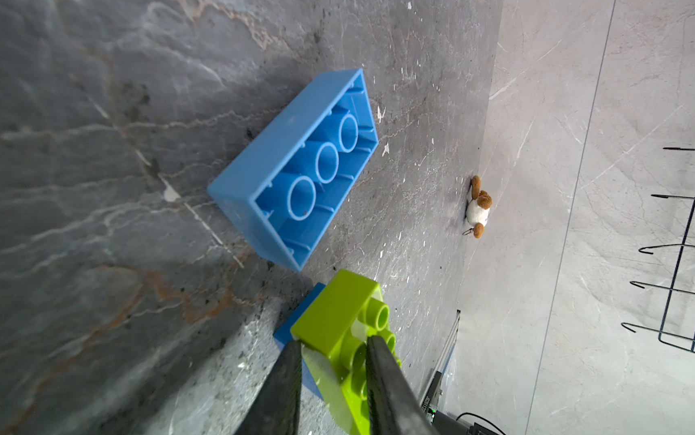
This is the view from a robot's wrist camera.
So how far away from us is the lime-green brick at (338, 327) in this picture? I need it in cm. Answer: around 9.8 centimetres
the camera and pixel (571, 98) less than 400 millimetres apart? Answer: no
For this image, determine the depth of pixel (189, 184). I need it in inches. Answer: around 2.9 inches
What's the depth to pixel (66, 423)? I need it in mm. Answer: around 61 millimetres
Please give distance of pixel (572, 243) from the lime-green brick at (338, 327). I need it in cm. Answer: around 68.1 centimetres
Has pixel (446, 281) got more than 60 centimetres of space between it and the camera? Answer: no
